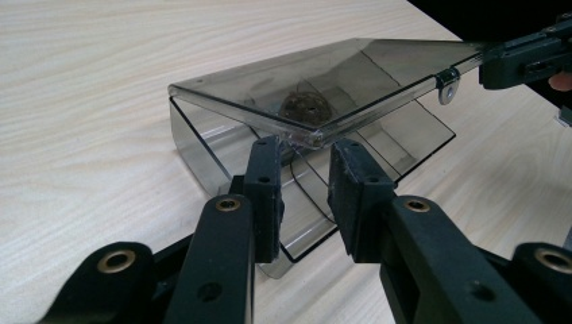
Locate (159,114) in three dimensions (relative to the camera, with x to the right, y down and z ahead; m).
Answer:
(-0.098, -0.037, 0.226)

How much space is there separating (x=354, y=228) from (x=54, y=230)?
16.7 centimetres

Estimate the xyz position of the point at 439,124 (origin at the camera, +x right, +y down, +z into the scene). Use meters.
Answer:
(0.125, -0.031, 0.238)

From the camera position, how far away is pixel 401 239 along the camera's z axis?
0.07 metres

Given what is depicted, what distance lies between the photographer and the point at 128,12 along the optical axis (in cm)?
28.9

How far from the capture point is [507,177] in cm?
29.8

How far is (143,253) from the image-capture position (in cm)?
6.2

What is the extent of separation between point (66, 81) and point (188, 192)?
133mm

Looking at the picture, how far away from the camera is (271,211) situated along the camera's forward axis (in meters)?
0.08

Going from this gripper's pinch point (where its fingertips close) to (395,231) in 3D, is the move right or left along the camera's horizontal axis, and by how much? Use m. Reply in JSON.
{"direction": "right", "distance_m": 0.022}

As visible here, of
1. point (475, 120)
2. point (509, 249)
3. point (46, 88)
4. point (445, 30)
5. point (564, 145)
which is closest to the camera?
point (46, 88)

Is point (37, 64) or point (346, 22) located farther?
point (346, 22)

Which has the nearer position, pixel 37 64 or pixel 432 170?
pixel 37 64

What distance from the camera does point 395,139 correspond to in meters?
0.28

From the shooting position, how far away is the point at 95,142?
197 millimetres

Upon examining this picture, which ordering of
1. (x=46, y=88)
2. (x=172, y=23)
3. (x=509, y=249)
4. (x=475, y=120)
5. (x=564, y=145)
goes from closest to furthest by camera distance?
1. (x=46, y=88)
2. (x=509, y=249)
3. (x=172, y=23)
4. (x=475, y=120)
5. (x=564, y=145)

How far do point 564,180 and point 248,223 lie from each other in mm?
407

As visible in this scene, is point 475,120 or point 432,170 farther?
point 475,120

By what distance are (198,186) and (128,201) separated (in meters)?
0.04

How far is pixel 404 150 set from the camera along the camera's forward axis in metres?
0.27

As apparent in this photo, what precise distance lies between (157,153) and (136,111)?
0.140 feet

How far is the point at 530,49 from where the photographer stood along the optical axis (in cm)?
18.7

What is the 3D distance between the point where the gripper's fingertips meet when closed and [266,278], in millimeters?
102

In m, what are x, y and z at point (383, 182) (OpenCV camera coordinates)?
(0.026, 0.005, 0.078)

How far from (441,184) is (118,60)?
0.30 m

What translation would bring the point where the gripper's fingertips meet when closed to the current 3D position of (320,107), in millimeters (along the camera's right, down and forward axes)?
(10, -18, 14)

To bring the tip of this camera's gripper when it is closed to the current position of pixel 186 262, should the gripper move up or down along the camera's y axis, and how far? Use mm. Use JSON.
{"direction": "down", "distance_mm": 25}
